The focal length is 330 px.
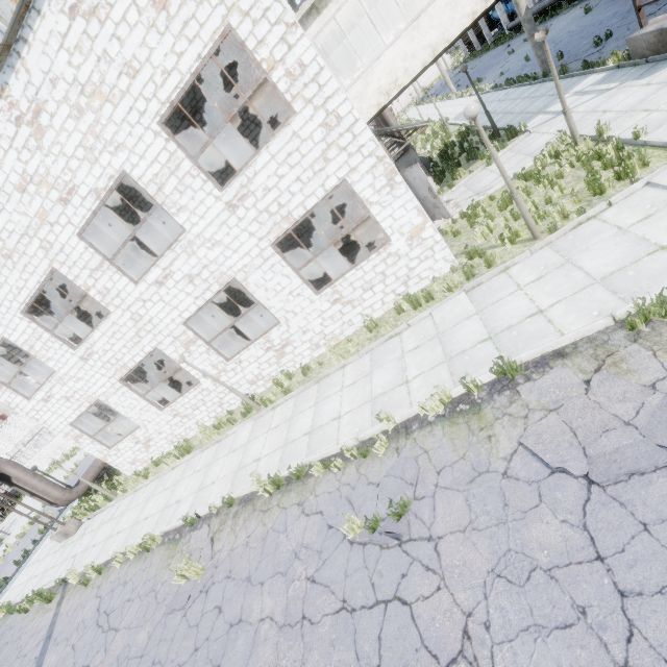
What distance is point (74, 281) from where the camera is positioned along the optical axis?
11109mm

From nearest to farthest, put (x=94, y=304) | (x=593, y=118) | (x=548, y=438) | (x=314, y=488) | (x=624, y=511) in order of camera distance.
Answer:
(x=624, y=511) → (x=548, y=438) → (x=314, y=488) → (x=593, y=118) → (x=94, y=304)

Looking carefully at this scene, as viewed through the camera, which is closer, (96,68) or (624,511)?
(624,511)

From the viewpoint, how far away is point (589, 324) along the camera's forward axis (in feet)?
17.4

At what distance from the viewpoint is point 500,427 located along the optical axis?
17.2 ft

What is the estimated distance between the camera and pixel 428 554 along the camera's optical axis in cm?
464

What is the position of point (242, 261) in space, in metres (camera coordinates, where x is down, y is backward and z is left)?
(-2.22, -10.20, 2.79)

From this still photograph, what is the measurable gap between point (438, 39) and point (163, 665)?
1592cm

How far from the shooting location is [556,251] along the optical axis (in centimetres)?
728

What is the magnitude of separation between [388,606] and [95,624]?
9.83m

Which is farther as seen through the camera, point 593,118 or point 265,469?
point 593,118

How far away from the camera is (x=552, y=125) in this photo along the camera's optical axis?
12258 mm

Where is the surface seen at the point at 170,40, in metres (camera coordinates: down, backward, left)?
(-6.56, -7.46, 3.65)

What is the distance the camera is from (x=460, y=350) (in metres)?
7.12

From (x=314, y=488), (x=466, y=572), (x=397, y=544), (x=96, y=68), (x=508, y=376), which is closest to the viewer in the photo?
(x=466, y=572)

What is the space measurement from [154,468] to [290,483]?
427 inches

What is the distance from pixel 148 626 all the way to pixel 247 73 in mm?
20051

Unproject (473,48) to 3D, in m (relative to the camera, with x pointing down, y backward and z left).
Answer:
(-49.04, -57.38, -24.12)

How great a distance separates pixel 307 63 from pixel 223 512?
36.7 feet

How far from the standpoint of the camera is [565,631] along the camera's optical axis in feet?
10.8

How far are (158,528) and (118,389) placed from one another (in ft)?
19.5

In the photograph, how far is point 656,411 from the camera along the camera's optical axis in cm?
404

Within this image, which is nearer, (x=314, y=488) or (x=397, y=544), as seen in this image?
(x=397, y=544)
